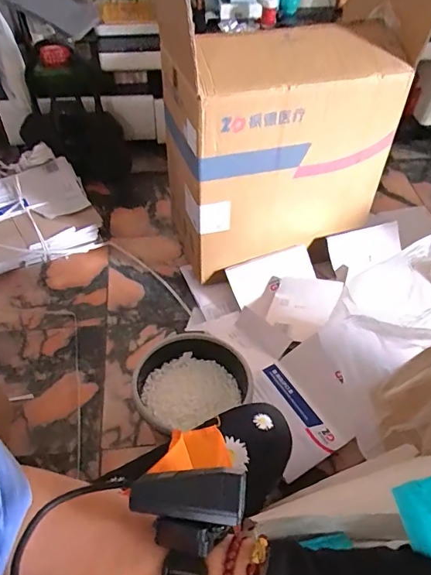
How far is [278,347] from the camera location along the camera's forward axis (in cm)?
117.7

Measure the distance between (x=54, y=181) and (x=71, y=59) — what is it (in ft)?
1.398

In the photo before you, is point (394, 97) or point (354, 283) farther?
point (394, 97)

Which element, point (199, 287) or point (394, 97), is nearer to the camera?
point (394, 97)

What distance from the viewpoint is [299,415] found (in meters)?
1.025

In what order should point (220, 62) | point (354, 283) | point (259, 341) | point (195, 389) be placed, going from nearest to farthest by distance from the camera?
point (354, 283) → point (195, 389) → point (220, 62) → point (259, 341)

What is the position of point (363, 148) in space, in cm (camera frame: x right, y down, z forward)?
(38.1, -35.2, 120.7)

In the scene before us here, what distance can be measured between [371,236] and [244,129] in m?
0.529

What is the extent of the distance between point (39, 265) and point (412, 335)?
3.545 feet

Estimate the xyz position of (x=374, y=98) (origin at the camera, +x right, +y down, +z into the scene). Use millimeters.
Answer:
(372, -439, 1114)

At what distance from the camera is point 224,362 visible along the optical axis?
971 millimetres

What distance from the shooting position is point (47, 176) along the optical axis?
1.490 m

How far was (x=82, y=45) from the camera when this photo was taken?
156.9 cm

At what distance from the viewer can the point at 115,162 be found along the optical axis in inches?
68.46

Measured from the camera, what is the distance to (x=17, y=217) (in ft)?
4.594

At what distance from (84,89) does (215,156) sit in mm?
763

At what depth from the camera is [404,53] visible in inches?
48.10

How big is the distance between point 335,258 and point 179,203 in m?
0.515

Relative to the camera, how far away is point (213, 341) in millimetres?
956

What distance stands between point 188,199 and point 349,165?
44.4 centimetres

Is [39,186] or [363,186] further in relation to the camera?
[39,186]

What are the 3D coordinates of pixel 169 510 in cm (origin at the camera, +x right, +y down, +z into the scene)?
(-2.8, 13.6, 25.4)

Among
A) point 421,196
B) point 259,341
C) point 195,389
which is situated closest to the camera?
point 195,389
